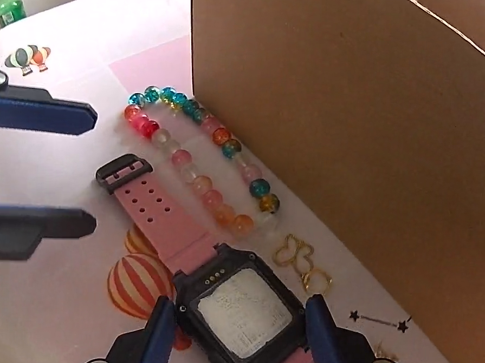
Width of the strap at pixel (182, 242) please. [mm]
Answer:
21 millimetres
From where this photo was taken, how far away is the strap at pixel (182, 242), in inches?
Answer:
5.6 inches
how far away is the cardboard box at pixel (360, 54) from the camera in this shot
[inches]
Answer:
3.7 inches
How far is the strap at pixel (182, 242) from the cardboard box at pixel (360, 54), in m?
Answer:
0.104 metres
